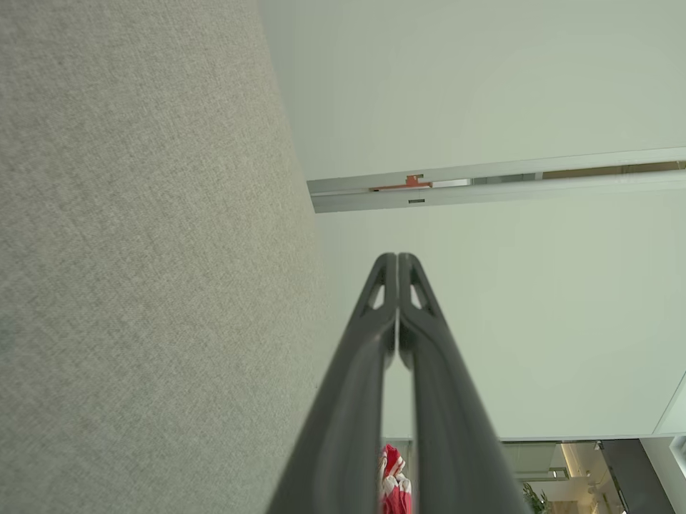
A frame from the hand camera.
**Is the point at 632,211 more than 40 centimeters from where the picture was taken?
a) No b) Yes**
b) Yes

**From where this photo was taken, how far away is the point at 98,40?
a) 16.6 centimeters b) 10.4 centimeters**
a) 16.6 centimeters

**What's the camera's distance to the point at 376,189?
a) 74.6 centimeters b) 48.0 centimeters**
a) 74.6 centimeters

**How far is the point at 572,218 located from the point at 98,40?
a) 172.0 centimeters b) 79.9 centimeters**
b) 79.9 centimeters

